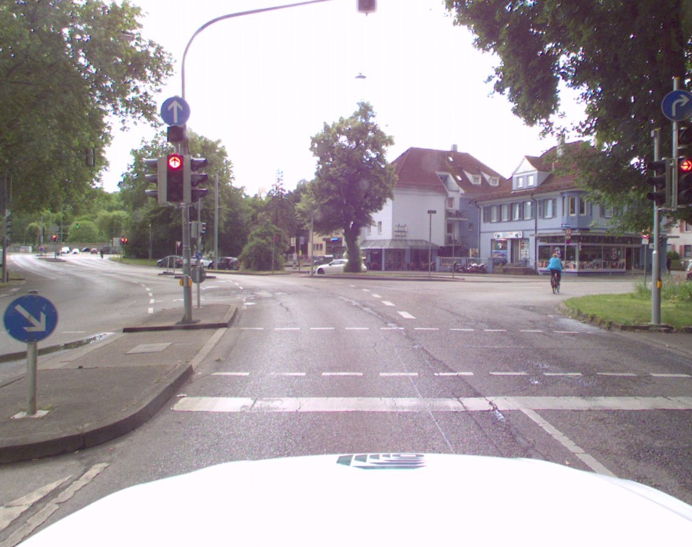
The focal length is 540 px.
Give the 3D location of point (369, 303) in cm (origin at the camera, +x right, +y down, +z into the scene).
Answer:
(75, 86, 1638)

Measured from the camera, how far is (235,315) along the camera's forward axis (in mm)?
12370

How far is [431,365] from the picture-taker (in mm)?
7216

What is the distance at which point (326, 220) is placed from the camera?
38.8 m

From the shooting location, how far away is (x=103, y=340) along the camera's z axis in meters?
10.1

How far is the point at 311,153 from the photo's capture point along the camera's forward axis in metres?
39.4

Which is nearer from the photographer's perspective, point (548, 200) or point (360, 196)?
point (360, 196)

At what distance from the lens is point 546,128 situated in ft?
55.1

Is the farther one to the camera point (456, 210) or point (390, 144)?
point (456, 210)

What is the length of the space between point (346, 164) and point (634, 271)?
2370 centimetres

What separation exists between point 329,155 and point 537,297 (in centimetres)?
2085

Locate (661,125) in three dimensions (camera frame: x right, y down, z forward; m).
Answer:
(8.07, -3.74, 13.16)

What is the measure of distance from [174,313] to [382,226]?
46.6 meters

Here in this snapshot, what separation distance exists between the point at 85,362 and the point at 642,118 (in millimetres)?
14204

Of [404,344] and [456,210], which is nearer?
[404,344]

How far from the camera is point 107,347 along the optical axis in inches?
361

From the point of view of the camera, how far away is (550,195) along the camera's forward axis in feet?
149

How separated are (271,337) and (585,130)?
12.5 meters

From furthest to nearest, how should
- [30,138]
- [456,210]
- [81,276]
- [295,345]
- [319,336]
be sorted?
[456,210] > [81,276] > [30,138] > [319,336] > [295,345]

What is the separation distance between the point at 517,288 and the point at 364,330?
1744 centimetres

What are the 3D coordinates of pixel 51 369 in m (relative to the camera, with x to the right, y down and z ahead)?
(-3.67, 1.17, 7.00)

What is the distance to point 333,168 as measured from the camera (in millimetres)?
33326

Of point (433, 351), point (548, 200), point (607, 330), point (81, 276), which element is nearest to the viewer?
point (433, 351)
